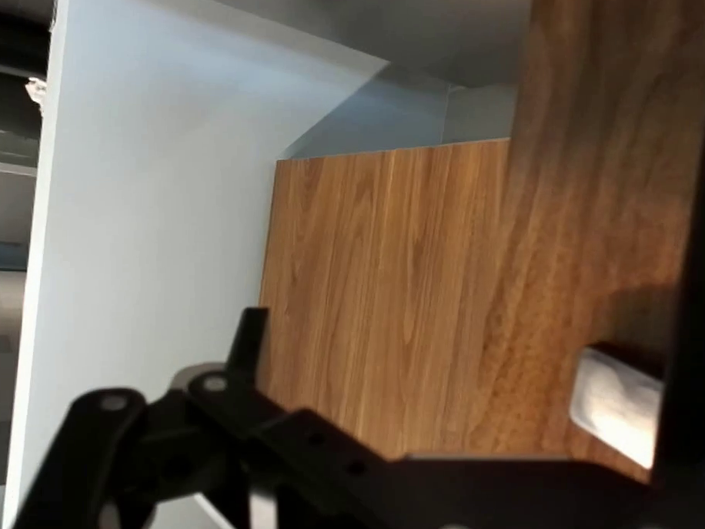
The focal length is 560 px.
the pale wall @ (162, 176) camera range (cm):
77
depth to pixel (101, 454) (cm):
9
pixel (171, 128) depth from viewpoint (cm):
77
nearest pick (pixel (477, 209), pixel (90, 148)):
pixel (477, 209)
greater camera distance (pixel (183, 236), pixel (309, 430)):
pixel (183, 236)
